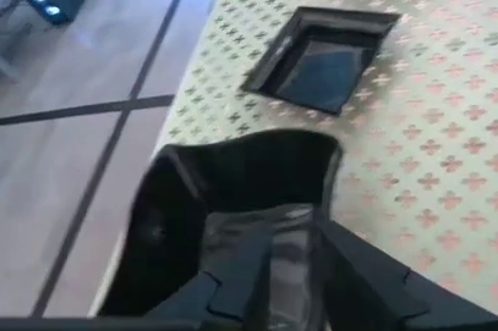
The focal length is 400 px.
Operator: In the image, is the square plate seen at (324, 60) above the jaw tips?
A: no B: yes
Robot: B
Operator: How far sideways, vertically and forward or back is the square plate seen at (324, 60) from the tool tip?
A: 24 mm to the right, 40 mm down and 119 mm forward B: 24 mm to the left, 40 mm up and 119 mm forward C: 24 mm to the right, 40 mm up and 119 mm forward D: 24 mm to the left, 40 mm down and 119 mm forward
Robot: C
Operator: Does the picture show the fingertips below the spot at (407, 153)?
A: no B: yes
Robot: B
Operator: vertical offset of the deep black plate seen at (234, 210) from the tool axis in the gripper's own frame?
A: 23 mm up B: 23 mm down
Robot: B
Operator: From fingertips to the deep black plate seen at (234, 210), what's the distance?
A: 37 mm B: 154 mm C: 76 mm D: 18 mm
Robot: C
